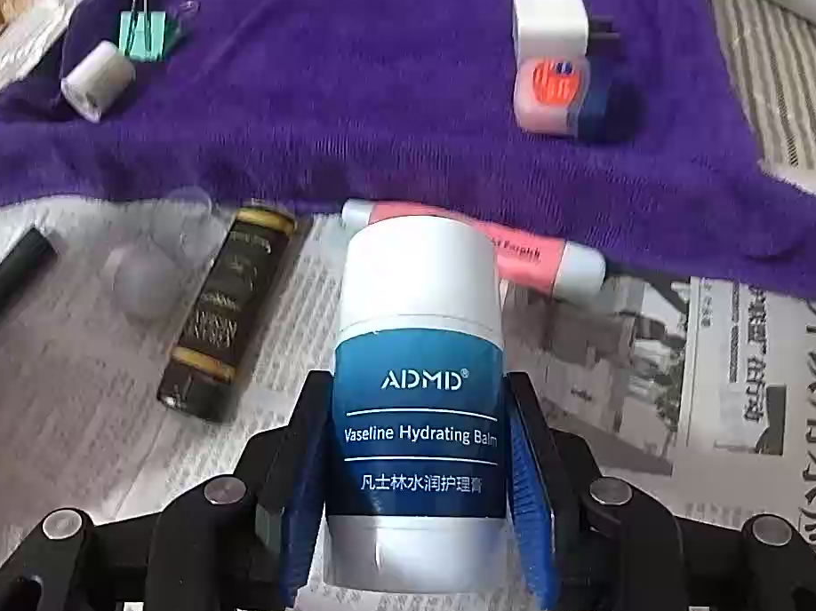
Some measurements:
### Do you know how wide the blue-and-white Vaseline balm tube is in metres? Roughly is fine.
0.03 m

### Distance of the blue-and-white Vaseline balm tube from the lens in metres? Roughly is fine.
0.09 m

